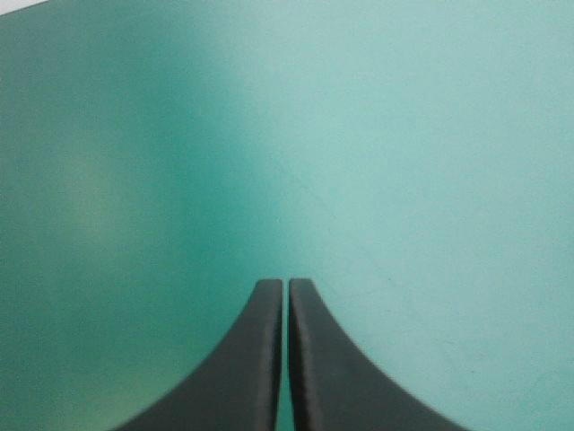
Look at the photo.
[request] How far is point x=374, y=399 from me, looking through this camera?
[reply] 66 mm
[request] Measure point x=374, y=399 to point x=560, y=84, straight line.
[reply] 400 mm
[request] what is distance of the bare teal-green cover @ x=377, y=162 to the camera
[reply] 372 mm
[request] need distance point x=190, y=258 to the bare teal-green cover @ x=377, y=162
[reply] 174 mm
